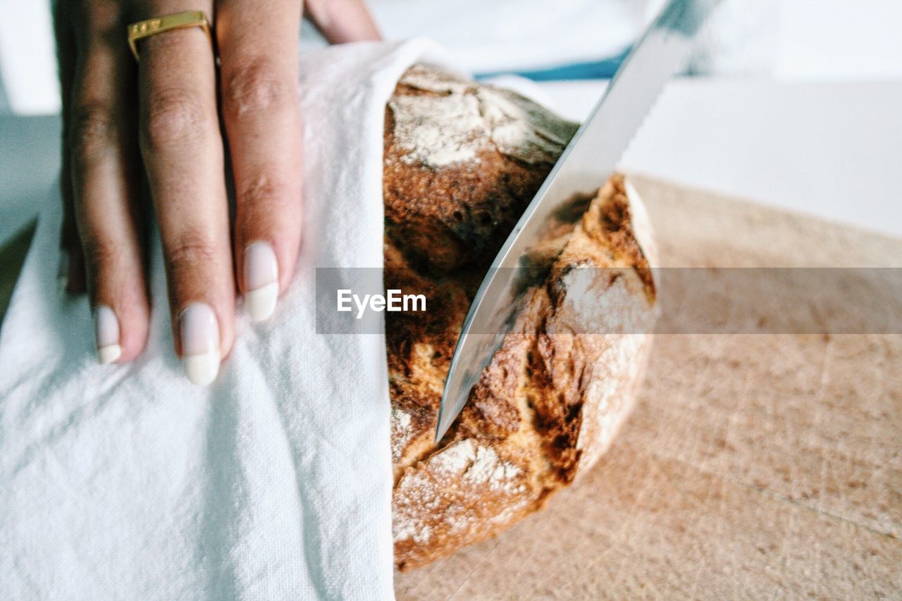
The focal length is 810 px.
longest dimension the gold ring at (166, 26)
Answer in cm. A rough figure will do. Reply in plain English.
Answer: 2 centimeters, roughly.
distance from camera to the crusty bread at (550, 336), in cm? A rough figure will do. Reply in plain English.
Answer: Somewhere near 20 centimeters.
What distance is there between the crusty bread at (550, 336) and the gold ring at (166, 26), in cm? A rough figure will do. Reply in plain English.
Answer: ~13 centimeters
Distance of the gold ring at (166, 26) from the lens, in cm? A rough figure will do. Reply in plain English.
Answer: Roughly 21 centimeters.
